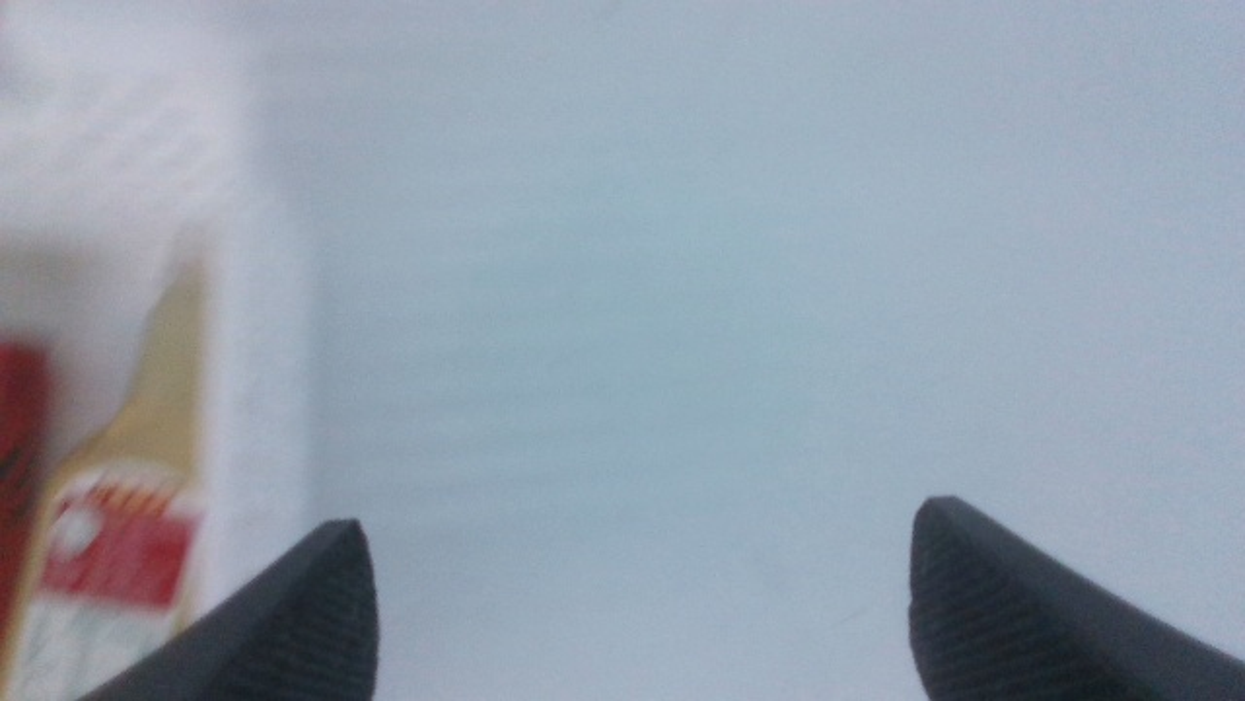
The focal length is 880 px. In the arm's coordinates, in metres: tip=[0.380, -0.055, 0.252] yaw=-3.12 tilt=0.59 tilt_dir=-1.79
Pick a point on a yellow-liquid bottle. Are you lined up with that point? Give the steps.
Yellow-liquid bottle: at (135, 485)
Where the gripper would land: (548, 553)
Error right in the image ≈ -0.125 m
Error up in the image ≈ 0.024 m
Image right, in the arm's axes = (cos(yaw), sin(yaw)) = (cos(-3.12), sin(-3.12)) = (-1.000, -0.022)
Image up, in the arm's axes = (-sin(yaw), cos(yaw)) = (0.022, -1.000)
Move = error right · image right + error up · image up = -0.125 · (-1.000, -0.022) + 0.024 · (0.022, -1.000) = (0.126, -0.021) m
Target = tip + move = (0.380, -0.055) + (0.126, -0.021) = (0.506, -0.076) m
Length of the move = √(0.126² + (-0.021)²) = 0.128 m
Lined up (within 0.02 m)? 0.128 ≥ 0.02, so no
